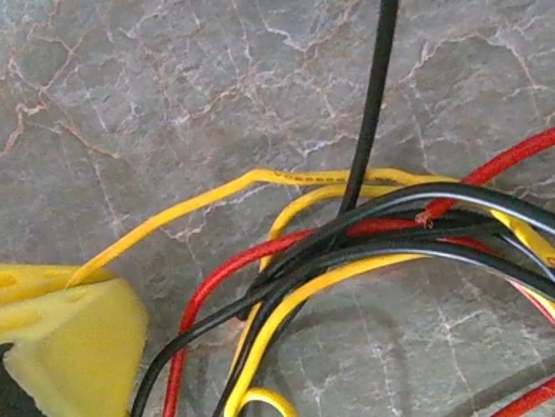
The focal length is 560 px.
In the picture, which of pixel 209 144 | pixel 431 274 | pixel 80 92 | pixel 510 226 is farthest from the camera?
pixel 80 92

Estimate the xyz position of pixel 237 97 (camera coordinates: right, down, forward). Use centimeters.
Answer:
(-1.0, -2.9, 14.8)

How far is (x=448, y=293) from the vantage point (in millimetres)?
123

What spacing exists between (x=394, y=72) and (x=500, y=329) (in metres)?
0.062

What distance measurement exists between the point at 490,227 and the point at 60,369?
0.091 m

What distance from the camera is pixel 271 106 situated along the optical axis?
14.3 cm

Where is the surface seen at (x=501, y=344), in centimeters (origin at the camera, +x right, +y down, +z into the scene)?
(4.9, 3.0, 11.8)

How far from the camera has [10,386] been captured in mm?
106

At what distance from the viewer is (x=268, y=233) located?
14.3cm

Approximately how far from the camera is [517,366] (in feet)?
0.381

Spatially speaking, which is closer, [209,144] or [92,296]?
[92,296]

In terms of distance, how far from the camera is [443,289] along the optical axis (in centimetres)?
12.4

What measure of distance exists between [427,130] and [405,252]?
0.030 meters

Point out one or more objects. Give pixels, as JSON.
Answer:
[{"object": "cables", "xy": [435, 249]}]

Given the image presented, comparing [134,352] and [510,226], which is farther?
[134,352]

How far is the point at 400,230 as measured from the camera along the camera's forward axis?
4.65 inches

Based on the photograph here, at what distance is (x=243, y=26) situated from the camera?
0.146 metres

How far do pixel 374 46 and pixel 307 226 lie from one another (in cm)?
4.6
